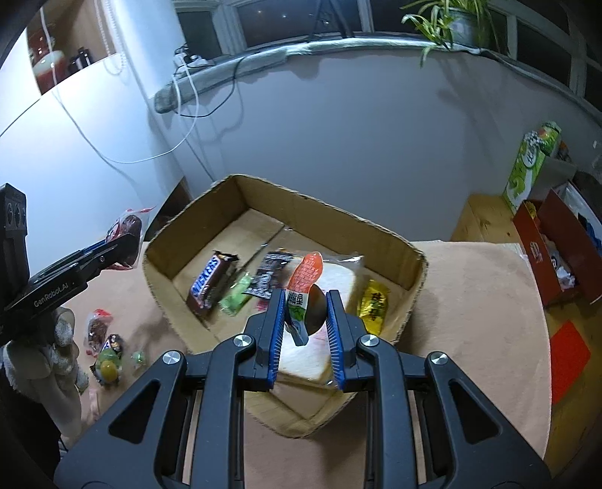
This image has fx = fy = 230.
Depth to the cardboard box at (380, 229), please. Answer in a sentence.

In camera coordinates, the cardboard box at (380, 229) has a depth of 188 mm.

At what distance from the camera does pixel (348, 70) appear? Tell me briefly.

The distance from the camera to pixel (348, 70) is 416 mm.

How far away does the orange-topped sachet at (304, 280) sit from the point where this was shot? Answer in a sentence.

By my estimate, the orange-topped sachet at (304, 280) is 114 mm from the camera.

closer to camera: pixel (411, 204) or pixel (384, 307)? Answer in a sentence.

Of pixel (411, 204) and pixel (384, 307), the camera is closer to pixel (384, 307).

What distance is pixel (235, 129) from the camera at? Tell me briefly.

The depth of pixel (235, 129) is 583 mm.

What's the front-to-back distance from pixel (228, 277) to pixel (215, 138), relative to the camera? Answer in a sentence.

Seen from the camera, pixel (215, 138) lies further off than pixel (228, 277) by about 363 mm.

